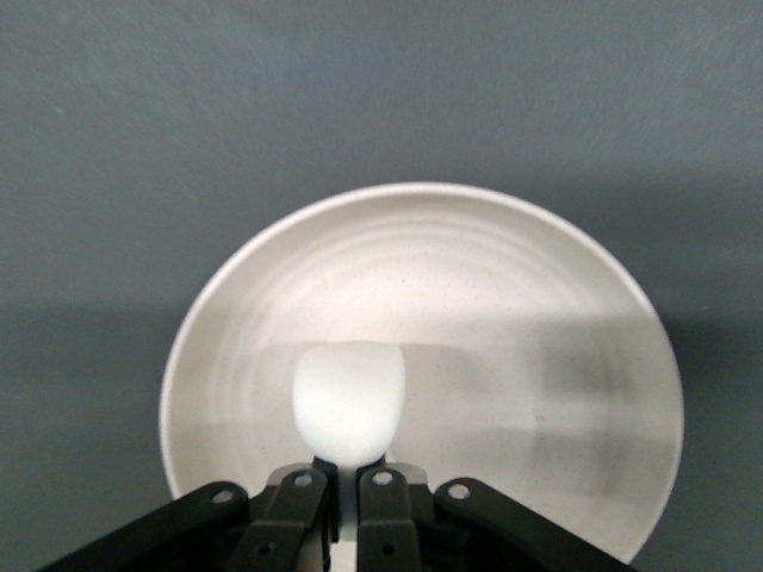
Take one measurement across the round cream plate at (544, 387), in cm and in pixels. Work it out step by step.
Physical span ≈ 18.6 cm
Opposite edges: (185, 321), (681, 393)
Span in the image = √((681 − 185)² + (393 − 321)²) = 501 px
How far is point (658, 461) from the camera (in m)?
0.177
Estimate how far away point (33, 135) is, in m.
0.177
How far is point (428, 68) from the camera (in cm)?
17.0
